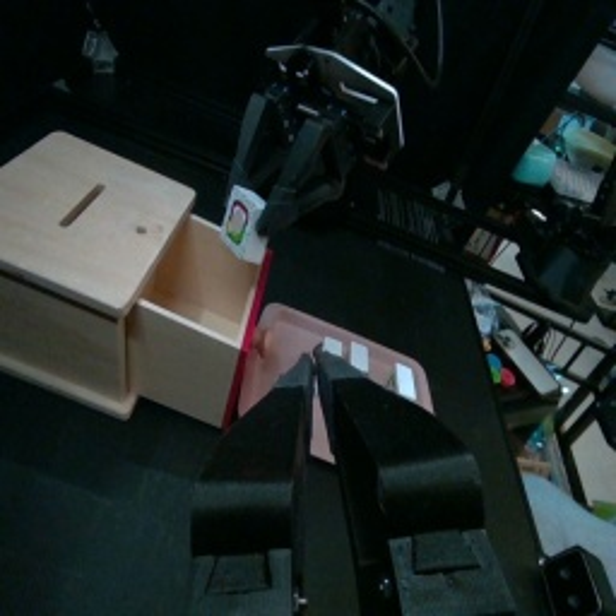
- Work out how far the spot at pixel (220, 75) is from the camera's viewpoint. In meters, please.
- 0.811 m or so.
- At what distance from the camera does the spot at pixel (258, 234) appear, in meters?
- The camera is 0.293 m from the spot at pixel (258, 234).
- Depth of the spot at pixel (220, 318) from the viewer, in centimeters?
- Around 46.2 cm.
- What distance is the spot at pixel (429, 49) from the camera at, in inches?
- It's about 28.2 in away.
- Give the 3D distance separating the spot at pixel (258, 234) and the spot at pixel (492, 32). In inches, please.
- roughly 27.7 in
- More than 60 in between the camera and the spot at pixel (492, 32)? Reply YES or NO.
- NO
